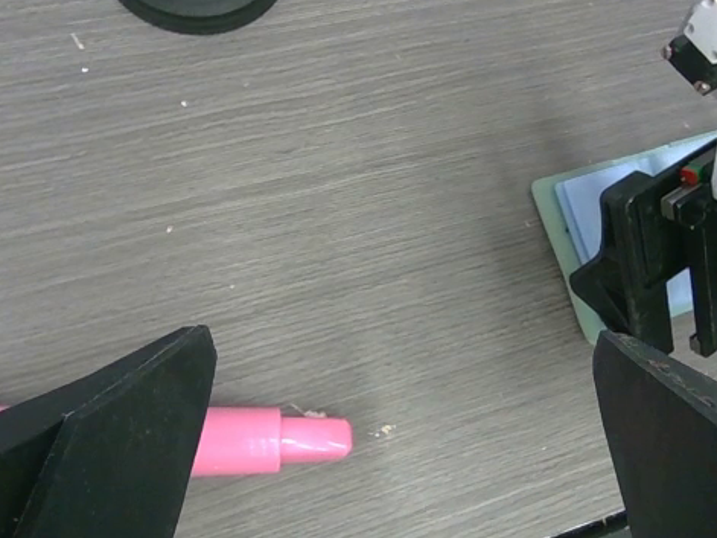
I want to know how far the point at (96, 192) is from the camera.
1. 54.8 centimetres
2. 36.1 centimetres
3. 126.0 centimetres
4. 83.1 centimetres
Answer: 2
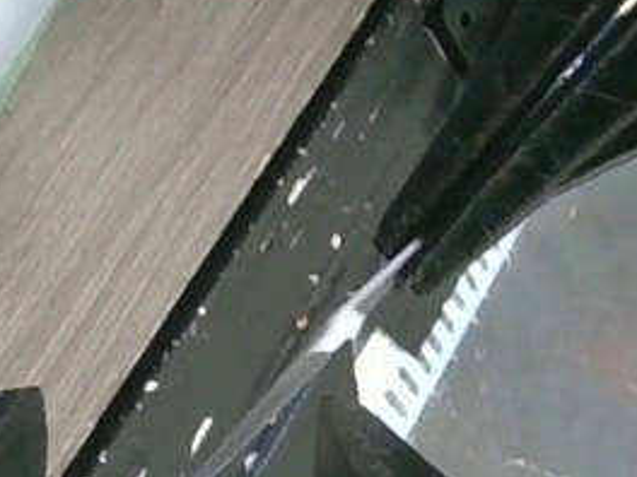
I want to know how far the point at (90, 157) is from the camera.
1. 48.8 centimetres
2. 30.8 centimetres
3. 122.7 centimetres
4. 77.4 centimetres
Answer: 2
